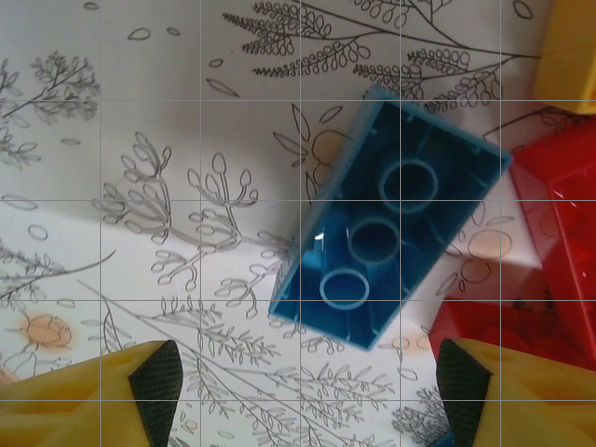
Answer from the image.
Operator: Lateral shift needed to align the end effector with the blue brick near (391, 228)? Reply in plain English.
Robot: Looks like 0.8 inches to the right.
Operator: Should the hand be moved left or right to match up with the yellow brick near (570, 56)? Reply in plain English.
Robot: Right!
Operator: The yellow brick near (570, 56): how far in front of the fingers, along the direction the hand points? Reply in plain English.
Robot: 0.5 inches.
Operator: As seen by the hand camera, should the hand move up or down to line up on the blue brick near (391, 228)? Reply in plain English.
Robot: The answer is up.
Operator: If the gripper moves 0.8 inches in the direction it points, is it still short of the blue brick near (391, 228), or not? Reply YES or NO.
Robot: NO
